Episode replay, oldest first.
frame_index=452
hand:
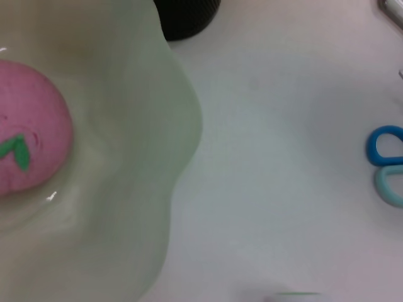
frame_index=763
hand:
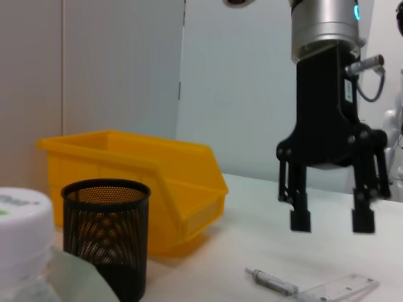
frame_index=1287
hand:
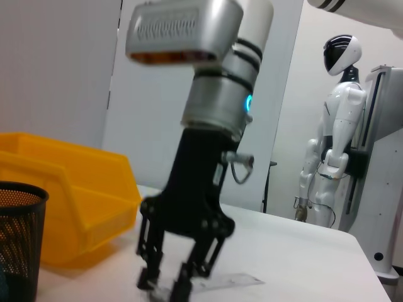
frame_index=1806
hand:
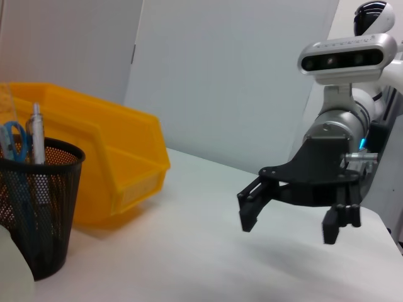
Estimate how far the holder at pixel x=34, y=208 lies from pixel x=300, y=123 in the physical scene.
about 63 cm

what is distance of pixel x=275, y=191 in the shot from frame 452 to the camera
about 23 cm

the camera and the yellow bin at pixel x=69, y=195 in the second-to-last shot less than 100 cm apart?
yes

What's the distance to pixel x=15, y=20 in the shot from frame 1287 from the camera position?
about 58 cm

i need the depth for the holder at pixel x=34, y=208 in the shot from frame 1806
about 31 cm

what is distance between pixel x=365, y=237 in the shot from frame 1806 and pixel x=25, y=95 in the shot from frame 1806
about 55 cm

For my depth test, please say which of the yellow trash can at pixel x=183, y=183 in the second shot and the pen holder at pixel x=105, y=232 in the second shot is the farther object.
the yellow trash can

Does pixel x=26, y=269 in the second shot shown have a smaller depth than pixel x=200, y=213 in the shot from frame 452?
yes

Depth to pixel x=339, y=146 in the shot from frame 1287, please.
about 183 cm

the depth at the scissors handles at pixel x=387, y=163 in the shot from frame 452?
about 24 cm

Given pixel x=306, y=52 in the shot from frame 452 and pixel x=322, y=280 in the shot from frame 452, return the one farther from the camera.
pixel x=306, y=52 in the shot from frame 452

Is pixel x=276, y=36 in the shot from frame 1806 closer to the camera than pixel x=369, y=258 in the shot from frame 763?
no

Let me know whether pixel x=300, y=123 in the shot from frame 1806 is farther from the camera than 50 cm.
yes

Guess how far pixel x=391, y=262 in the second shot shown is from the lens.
about 50 cm

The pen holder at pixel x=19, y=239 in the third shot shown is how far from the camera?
about 33 cm

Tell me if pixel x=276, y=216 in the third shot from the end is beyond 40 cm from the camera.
yes

